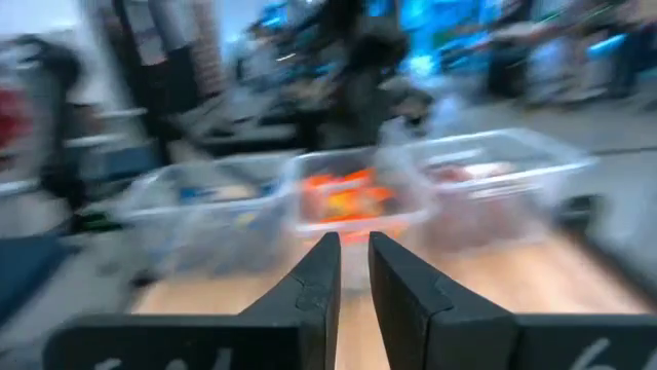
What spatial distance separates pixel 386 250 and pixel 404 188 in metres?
0.401

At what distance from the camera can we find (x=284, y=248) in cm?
53.9

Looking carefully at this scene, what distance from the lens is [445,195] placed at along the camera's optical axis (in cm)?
46.7

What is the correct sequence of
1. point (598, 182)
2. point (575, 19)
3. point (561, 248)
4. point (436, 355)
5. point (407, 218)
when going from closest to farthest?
point (436, 355), point (407, 218), point (561, 248), point (598, 182), point (575, 19)

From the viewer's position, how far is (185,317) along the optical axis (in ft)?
0.115

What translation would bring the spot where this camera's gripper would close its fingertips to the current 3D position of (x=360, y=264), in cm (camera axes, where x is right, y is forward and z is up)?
(3.3, 30.8, -7.8)

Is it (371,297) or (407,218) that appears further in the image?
(371,297)

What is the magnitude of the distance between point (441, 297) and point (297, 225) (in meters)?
0.331

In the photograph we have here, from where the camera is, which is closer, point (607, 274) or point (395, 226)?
point (395, 226)

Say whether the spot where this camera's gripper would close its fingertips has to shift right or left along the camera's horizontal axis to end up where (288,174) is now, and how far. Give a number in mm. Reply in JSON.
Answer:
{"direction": "left", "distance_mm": 69}

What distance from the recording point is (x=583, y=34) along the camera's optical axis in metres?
3.621

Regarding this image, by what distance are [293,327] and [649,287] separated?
0.612 m

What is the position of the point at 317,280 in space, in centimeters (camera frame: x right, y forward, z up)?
(-0.2, 7.1, -2.0)

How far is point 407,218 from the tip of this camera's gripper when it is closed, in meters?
0.289

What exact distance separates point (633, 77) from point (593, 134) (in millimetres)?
1323

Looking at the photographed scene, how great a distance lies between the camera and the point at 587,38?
3.625m

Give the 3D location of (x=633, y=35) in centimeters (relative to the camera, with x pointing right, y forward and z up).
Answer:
(322.8, 345.9, 158.7)

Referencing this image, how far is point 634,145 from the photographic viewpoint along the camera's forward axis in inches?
105.26

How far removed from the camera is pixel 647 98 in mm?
3616

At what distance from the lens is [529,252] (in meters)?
0.528

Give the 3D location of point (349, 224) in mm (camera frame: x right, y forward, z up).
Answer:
(27, 382, -43)

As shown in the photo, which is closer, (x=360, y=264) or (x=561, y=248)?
(x=360, y=264)

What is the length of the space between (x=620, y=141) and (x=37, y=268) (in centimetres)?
388.1

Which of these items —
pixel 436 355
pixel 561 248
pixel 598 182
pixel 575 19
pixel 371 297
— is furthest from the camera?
pixel 575 19

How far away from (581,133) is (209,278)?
360.0 centimetres

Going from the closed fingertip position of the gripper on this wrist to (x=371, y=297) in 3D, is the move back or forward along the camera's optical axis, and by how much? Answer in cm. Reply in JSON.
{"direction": "forward", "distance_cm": 34.9}

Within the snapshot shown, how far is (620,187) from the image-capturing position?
2165 mm
